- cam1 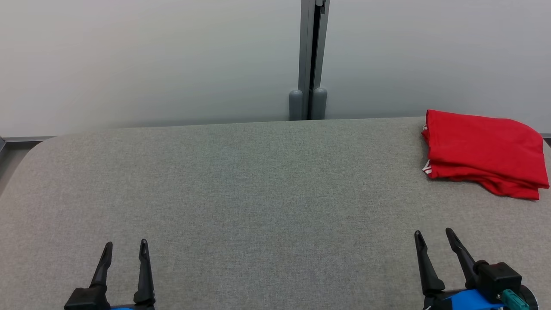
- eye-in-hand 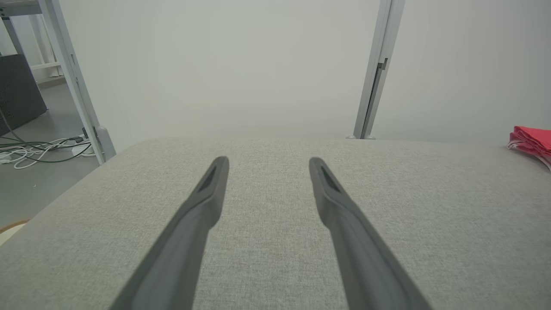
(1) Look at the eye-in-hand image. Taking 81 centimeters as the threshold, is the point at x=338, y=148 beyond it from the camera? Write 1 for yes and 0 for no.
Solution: 0
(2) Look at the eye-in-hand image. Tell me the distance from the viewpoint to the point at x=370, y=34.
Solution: 61.4 centimeters
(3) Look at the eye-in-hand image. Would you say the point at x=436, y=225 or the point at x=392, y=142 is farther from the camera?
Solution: the point at x=392, y=142
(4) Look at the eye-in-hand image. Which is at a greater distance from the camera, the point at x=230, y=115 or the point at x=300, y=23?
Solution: the point at x=230, y=115
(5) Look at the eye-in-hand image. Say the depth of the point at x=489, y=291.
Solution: 17.8 centimeters
